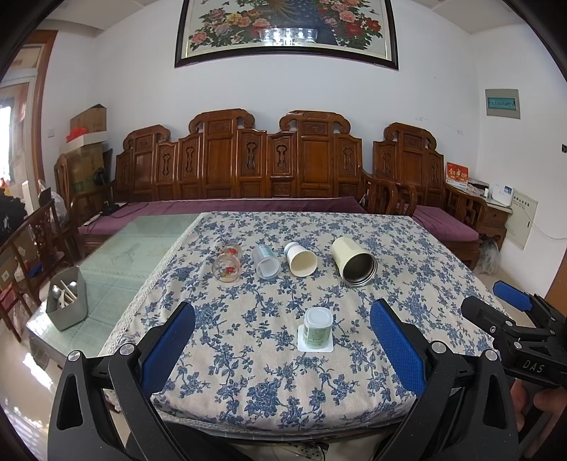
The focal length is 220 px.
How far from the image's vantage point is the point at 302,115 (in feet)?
4.58

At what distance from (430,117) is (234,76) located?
1656 mm

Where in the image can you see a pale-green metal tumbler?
(354,261)

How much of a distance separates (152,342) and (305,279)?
468 mm

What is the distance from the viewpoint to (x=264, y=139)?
146.4 cm

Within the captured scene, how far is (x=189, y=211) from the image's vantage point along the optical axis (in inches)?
51.13

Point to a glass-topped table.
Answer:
(135,248)

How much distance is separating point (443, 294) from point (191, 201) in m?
1.57

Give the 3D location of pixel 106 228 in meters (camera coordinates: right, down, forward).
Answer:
(-1.139, -0.083, 1.061)

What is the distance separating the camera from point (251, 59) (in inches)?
48.53

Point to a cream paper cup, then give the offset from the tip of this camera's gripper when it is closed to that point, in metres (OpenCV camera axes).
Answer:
(300, 261), offset (0.042, 0.014, 0.394)

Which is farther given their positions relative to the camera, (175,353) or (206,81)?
(206,81)

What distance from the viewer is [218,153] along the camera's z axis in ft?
4.89

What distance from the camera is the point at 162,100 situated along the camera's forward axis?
134.3 centimetres

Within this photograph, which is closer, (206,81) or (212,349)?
(212,349)

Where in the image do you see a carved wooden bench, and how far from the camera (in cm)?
(248,156), 149.5 cm

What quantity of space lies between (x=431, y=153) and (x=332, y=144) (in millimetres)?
885

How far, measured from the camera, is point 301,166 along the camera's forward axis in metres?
1.51

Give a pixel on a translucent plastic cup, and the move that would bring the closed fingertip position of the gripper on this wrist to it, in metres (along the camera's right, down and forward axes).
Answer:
(266,262), offset (-0.041, 0.018, 0.393)

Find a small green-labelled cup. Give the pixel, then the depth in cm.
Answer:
(316, 330), 32.0 cm

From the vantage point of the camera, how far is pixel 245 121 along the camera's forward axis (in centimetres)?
142.4

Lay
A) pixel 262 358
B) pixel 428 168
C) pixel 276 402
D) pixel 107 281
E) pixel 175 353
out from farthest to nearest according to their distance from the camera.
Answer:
1. pixel 428 168
2. pixel 107 281
3. pixel 262 358
4. pixel 276 402
5. pixel 175 353

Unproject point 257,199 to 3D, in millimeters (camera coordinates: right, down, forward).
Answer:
(-175, -286, 1471)
